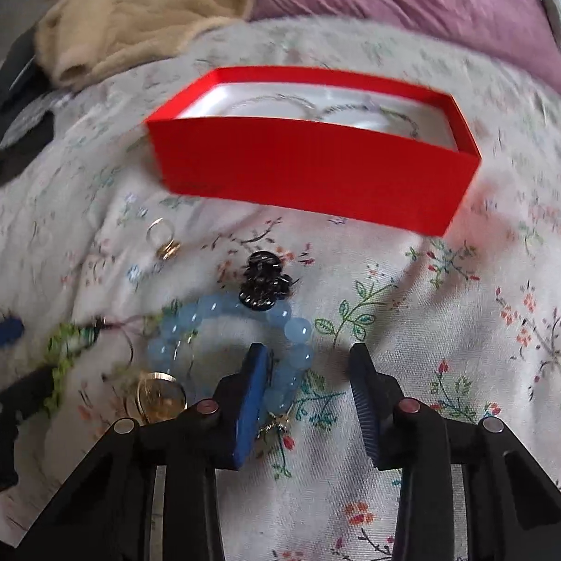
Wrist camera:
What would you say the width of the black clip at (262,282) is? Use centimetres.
2.3cm.
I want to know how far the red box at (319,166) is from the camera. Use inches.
5.2in.
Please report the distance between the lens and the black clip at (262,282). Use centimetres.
12.9cm.
